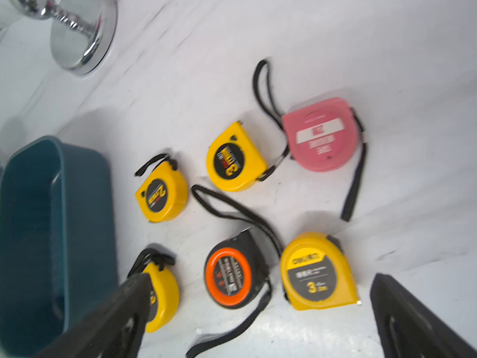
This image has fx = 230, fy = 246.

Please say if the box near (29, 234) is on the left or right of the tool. left
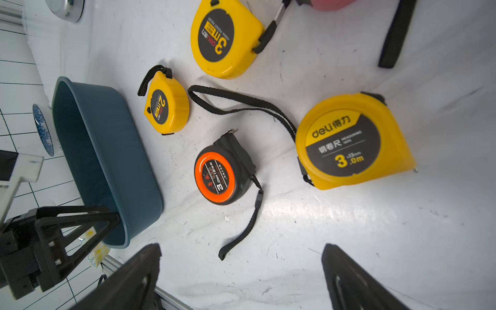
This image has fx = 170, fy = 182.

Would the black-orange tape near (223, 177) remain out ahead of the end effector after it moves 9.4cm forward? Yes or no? No
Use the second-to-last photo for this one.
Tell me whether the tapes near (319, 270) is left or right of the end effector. right
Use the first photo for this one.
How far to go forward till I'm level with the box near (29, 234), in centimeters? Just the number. 19.4
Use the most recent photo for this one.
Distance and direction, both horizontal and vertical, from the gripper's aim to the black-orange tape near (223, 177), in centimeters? left 1.8 and up 0.2
